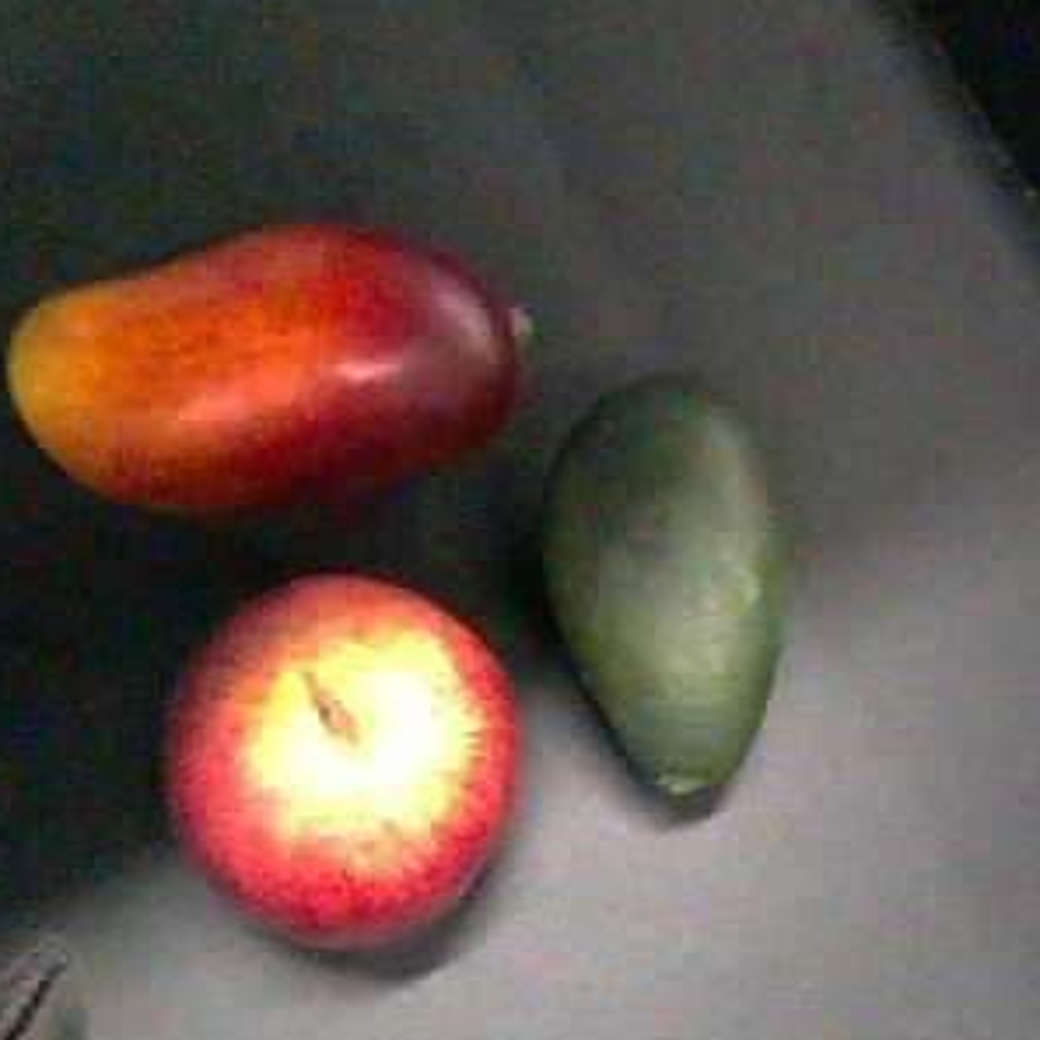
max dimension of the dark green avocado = 102 mm
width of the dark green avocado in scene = 55 mm
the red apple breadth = 71 mm
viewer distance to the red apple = 273 mm
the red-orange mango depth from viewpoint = 320 mm
